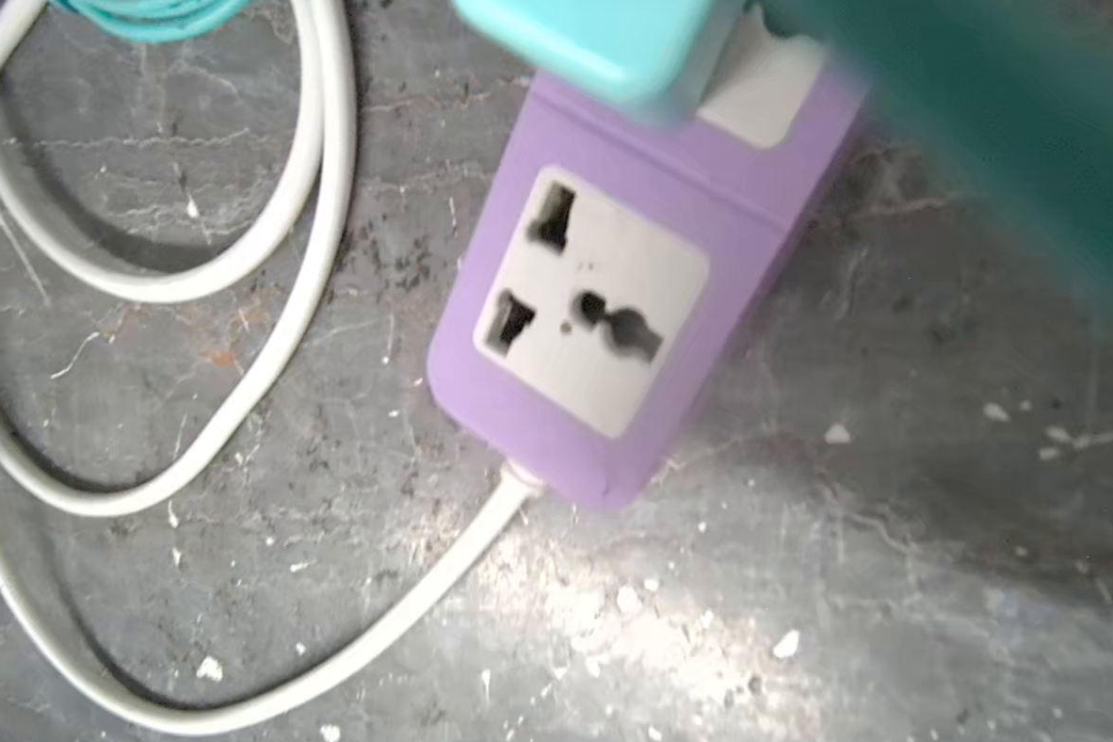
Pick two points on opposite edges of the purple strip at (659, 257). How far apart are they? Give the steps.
Real size ~ 4.9 cm
Opposite edges: (500, 166), (749, 309)
Apparent size = sqrt((749 - 500)**2 + (309 - 166)**2) = 287 px
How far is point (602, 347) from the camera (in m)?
0.11
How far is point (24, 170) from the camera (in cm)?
20.5
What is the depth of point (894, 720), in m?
0.13
